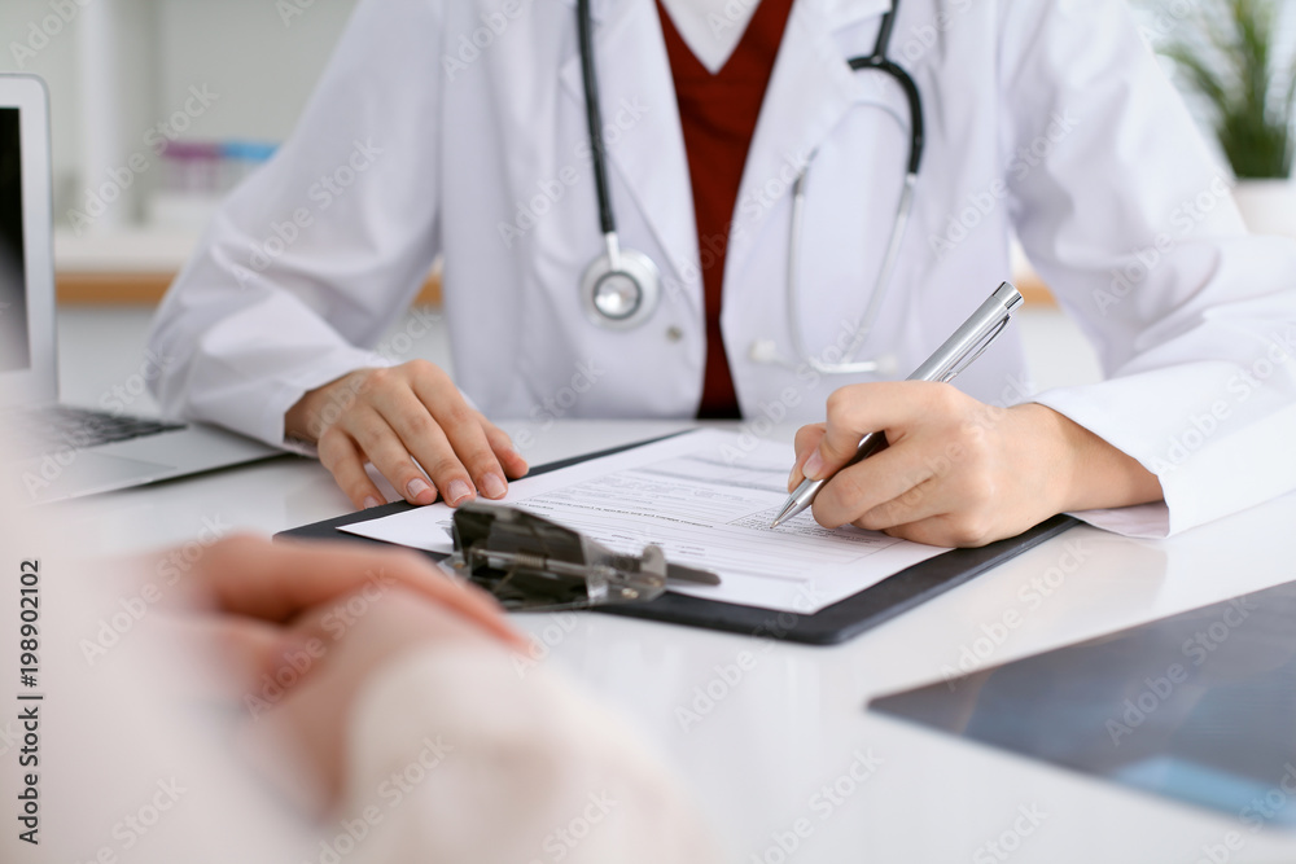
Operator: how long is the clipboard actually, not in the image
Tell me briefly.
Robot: In the real world, the longest dimension of the clipboard is about 27.6 centimeters.
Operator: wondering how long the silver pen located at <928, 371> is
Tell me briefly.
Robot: The real-world length of the silver pen located at <928, 371> comes to approximately 13.9 centimeters.
